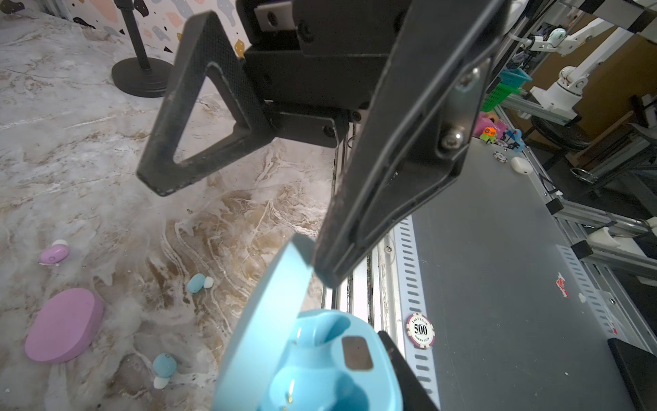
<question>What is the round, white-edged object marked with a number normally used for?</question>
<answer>Betting in games such as poker</answer>
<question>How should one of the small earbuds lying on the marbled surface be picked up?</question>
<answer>Gently, with a light grip</answer>
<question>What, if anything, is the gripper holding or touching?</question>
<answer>The light blue case's open lid</answer>
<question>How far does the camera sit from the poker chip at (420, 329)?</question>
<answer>30.9 cm from the camera.</answer>
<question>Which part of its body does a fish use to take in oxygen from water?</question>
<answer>A fish uses its gills to take in oxygen from water.</answer>
